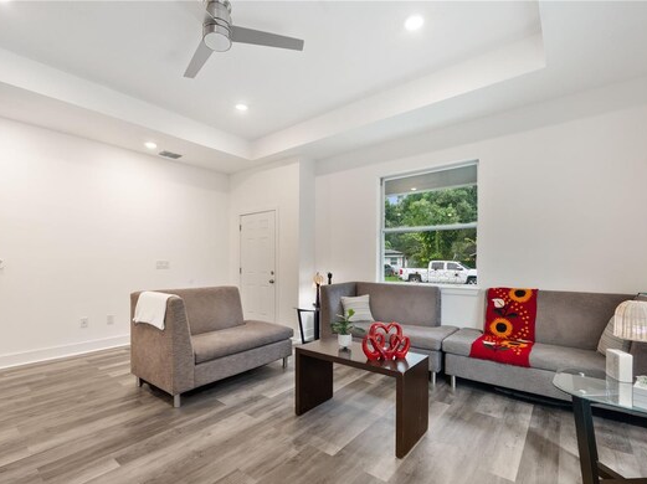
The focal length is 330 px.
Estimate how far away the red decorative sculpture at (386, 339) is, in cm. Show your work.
Opposite edges: (362, 342), (410, 342)
Real size ~ 34.8 cm
Size in the image = 410 - 362 = 48 px
Depth = focal length * real size / size in the image = 330 * 34.8 / 48 = 239.2 cm
